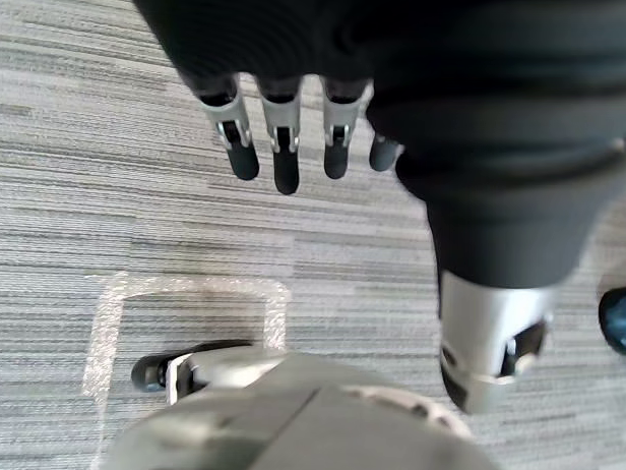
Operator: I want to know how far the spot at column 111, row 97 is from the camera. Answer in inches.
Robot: Estimated at 23.8 in.
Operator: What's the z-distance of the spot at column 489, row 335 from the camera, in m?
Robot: Roughly 0.093 m.
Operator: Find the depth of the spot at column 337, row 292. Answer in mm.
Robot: Estimated at 627 mm.
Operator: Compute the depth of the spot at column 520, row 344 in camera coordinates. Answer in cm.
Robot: Somewhere near 9.4 cm.
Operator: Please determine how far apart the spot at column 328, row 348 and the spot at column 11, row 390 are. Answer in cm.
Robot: About 51.3 cm, straight-line.
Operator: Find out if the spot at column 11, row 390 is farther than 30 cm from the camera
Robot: yes
